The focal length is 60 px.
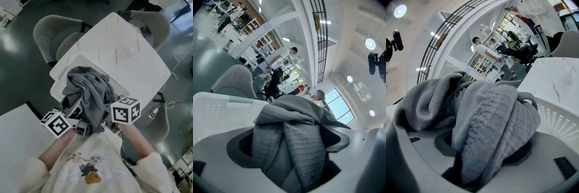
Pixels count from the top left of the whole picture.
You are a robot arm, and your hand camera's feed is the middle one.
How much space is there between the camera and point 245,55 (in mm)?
1571

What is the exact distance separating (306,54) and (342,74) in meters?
4.35

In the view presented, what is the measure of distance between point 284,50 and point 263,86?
159.9 cm

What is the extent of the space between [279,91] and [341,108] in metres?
5.65

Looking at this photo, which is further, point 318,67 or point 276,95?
point 318,67

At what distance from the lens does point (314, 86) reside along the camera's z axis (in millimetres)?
4919

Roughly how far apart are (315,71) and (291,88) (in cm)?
285.2

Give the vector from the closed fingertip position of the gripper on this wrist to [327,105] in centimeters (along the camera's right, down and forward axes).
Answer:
(342.0, 78.0, 439.0)

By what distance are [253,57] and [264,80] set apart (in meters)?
1.20

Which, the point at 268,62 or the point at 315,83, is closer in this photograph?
the point at 268,62

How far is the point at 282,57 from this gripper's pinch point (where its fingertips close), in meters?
1.65

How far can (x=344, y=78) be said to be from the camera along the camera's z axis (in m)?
3.86

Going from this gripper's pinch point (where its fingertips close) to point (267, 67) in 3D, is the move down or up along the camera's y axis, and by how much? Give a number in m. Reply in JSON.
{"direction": "up", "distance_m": 0.811}

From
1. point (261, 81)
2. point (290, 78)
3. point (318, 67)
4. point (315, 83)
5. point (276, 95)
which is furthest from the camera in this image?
point (290, 78)

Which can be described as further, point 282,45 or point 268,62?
point 282,45

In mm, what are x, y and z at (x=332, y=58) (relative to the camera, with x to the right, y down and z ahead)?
(3126, -2802, 3144)

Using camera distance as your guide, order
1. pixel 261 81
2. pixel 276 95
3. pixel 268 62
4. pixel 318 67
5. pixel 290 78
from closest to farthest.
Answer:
pixel 268 62, pixel 276 95, pixel 261 81, pixel 318 67, pixel 290 78

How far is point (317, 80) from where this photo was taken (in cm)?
429.9

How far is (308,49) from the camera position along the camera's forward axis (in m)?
1.99

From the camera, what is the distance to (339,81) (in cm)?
409.6

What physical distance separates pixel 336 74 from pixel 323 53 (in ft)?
10.15

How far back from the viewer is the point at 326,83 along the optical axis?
488.3cm

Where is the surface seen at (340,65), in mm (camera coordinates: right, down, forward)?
(4515, -2811, 3641)

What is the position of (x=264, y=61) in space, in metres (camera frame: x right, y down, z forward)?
(-0.644, -0.890, 1.294)

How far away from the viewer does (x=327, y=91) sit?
4689mm

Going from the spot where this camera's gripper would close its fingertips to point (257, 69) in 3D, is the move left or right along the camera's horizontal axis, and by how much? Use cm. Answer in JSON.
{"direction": "left", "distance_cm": 89.8}

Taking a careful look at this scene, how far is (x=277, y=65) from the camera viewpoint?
223.7 centimetres
